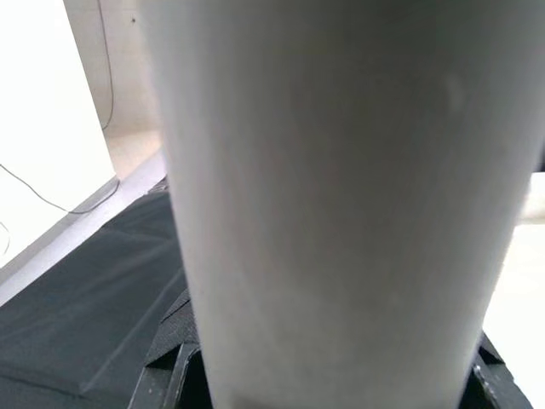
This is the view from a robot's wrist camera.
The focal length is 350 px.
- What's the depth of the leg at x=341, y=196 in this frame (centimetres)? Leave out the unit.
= 4.2
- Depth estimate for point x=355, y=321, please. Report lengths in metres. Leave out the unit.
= 0.050
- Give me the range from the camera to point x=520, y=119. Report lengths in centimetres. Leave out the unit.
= 4.0
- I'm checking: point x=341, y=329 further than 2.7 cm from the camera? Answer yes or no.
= yes
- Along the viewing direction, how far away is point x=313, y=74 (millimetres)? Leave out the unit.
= 38
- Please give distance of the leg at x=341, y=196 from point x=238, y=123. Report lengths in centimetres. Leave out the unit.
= 1.5
